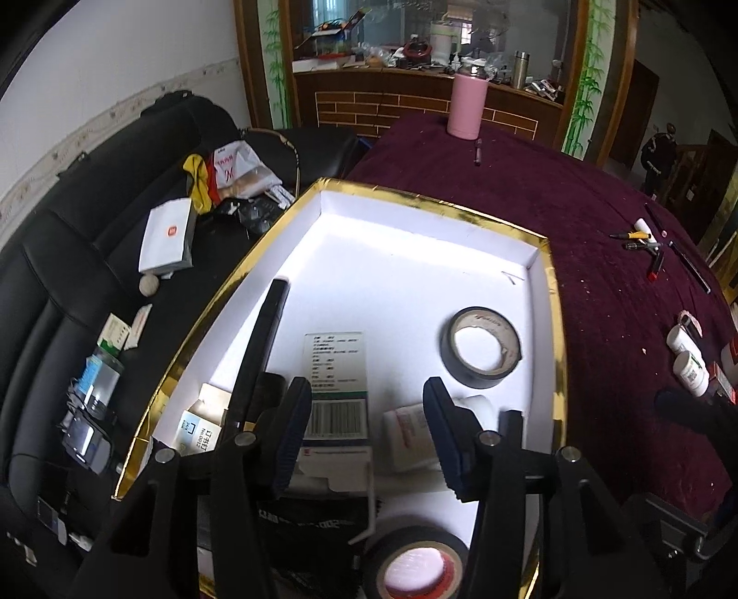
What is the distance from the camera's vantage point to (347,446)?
120 millimetres

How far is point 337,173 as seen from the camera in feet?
3.22

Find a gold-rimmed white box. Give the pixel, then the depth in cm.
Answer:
[434,203], 24.0 cm

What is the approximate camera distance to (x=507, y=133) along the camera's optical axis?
0.53 metres

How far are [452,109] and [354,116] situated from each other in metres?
0.79

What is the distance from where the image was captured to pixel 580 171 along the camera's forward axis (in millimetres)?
455

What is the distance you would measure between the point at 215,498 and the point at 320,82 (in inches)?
54.86

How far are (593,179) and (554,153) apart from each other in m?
0.11

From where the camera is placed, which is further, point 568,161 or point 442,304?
point 568,161

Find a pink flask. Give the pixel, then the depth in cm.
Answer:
(467,106), 42.1 cm

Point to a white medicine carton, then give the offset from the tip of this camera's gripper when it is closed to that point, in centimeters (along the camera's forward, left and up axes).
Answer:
(336,383), offset (1.2, 1.6, -0.3)

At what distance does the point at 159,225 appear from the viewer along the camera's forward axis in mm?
671

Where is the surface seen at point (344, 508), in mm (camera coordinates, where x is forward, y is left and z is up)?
(116, 12, -100)

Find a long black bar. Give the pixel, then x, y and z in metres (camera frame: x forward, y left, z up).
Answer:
(260,341), at (0.181, 0.073, -0.022)

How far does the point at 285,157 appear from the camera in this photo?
3.131ft

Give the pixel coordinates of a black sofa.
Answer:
(92,258)

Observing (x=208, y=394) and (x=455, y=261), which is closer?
(x=208, y=394)

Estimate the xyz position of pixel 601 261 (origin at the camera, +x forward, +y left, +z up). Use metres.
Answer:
(0.273, -0.305, 0.063)

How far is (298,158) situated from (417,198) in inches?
35.95

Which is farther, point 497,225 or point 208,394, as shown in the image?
point 497,225

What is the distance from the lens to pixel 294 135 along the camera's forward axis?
1037 millimetres

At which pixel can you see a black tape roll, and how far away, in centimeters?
(481,348), 19.7 centimeters

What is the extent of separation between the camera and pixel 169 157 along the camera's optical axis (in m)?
0.72
